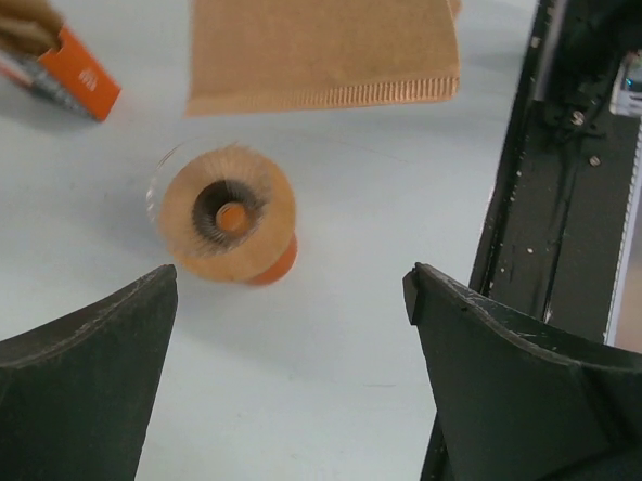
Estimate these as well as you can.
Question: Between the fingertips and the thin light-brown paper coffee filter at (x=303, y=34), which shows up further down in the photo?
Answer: The fingertips

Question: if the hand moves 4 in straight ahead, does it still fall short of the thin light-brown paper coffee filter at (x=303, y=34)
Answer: Nope

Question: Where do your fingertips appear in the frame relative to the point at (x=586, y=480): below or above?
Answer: Above

